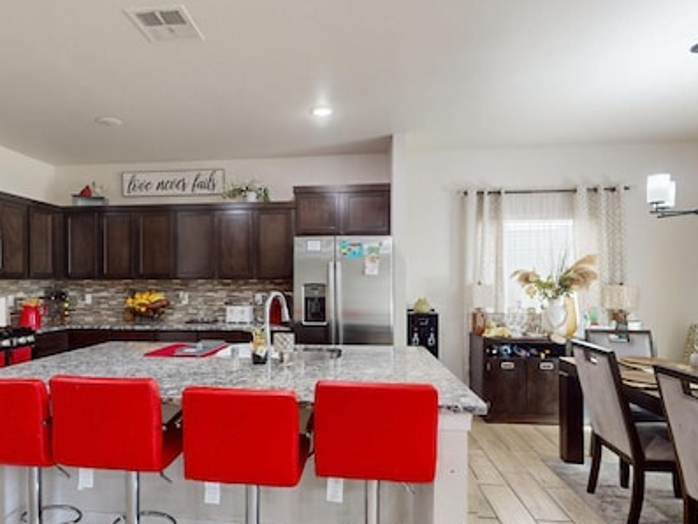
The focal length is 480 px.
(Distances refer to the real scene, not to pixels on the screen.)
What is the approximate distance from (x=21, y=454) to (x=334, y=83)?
8.96 feet

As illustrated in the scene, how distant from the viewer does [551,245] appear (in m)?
5.08

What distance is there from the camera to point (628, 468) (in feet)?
10.6

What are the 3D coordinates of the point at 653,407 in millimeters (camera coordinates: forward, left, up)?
(2524, -1507, -734)

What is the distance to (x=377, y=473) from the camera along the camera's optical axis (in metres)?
1.61

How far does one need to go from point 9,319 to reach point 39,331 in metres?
0.45

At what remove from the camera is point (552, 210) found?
16.7 ft

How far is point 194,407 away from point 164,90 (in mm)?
2496

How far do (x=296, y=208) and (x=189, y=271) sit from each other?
1.31 meters

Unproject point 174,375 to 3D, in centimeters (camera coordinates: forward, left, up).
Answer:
(199, 76, -49)

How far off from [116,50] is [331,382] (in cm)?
231

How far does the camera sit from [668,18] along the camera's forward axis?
263 centimetres

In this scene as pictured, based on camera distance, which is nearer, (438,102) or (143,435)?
(143,435)

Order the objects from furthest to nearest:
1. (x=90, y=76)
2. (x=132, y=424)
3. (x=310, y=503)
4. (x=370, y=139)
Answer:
(x=370, y=139) > (x=90, y=76) > (x=310, y=503) > (x=132, y=424)

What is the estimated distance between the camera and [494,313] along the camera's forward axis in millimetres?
5031

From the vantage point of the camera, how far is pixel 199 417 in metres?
1.60

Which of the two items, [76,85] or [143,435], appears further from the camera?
[76,85]

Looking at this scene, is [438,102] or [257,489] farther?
[438,102]

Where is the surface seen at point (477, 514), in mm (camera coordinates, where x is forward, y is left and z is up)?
(2736, -713, -1435)

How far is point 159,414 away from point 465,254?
396 cm

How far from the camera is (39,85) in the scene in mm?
3078

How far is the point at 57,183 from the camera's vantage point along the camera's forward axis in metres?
5.30

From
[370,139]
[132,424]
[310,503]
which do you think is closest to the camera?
[132,424]
